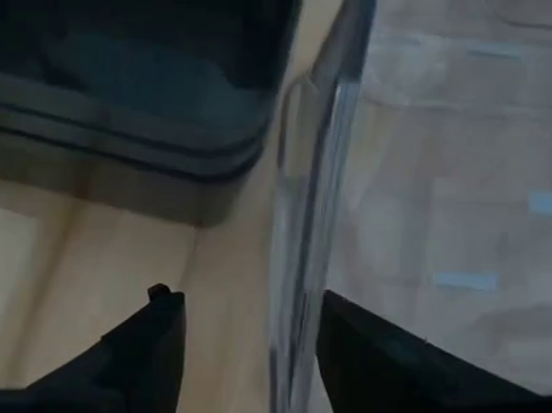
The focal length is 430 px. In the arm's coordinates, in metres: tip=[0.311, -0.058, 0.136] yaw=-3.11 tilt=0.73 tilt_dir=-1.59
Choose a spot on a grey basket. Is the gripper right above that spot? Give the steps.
Grey basket: pixel (125, 79)
Where the gripper would land: (226, 368)
Error right in the picture ≈ -0.069 m
Error up in the picture ≈ 0.189 m
Picture right, in the arm's axes = (cos(yaw), sin(yaw)) = (cos(-3.11), sin(-3.11)) = (-1.000, -0.032)
Picture up, in the arm's axes = (-sin(yaw), cos(yaw)) = (0.032, -1.000)
Move = error right × picture right + error up × picture up = -0.069 × (-1.000, -0.032) + 0.189 × (0.032, -1.000) = (0.075, -0.187) m
New position = tip + move = (0.311, -0.058) + (0.075, -0.187) = (0.386, -0.245) m
Distance to move = √(0.075² + (-0.187)²) = 0.201 m
Lined up (within 0.02 m)? 0.201 ≥ 0.02, so no
